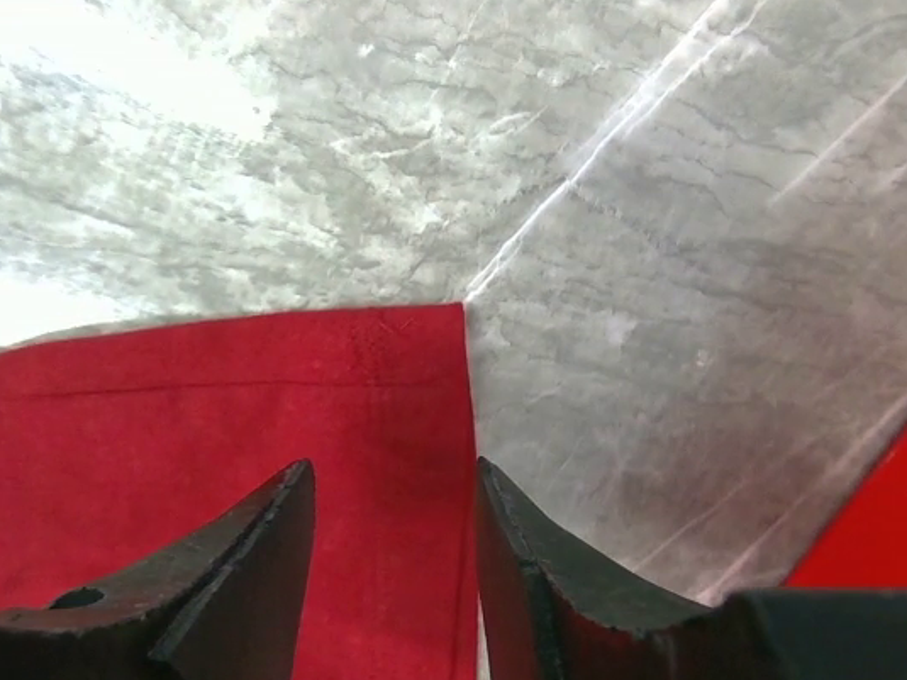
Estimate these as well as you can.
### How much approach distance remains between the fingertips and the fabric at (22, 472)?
The along-axis distance from the fingertips to the fabric at (22, 472) works out to 1.4 cm.

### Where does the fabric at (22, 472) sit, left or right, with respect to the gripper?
The side of the gripper that the fabric at (22, 472) is on is the left.

